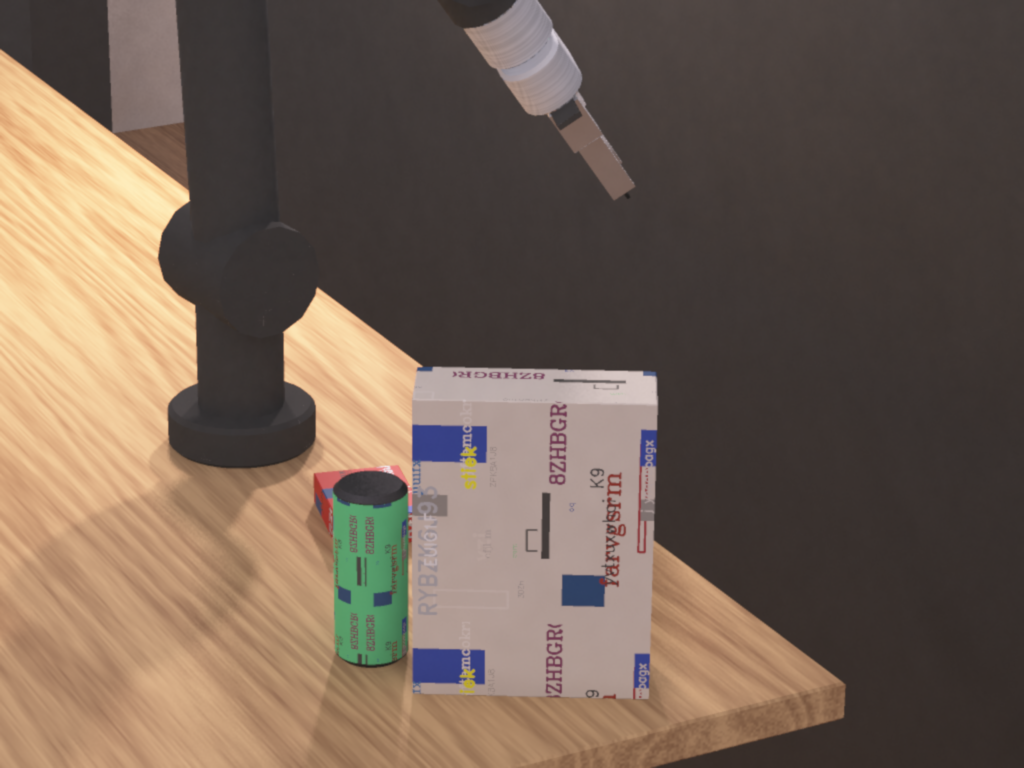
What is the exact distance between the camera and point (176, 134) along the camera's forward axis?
5.620 m

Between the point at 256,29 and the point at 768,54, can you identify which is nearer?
the point at 256,29

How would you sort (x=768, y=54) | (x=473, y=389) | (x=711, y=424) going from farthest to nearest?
(x=711, y=424), (x=768, y=54), (x=473, y=389)

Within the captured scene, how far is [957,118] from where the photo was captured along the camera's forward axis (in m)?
2.591

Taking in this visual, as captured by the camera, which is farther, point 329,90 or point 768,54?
point 329,90

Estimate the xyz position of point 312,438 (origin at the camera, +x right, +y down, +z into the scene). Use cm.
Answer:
(-16.5, 4.5, 260.1)

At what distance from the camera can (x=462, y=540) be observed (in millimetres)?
2161

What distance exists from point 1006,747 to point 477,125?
40.25 inches

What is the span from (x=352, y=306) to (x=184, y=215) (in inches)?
47.71

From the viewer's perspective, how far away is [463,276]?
3.479 metres

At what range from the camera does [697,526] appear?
3.102m

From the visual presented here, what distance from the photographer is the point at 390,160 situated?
11.806 ft

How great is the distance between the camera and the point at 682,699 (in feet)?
7.232

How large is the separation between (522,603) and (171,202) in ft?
3.650

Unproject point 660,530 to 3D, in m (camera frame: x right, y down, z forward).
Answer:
(0.150, 0.148, 3.172)

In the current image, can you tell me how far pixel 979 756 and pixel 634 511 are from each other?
0.700 metres

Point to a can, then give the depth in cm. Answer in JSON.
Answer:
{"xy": [371, 568], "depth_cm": 220.9}

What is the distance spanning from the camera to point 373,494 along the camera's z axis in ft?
7.204
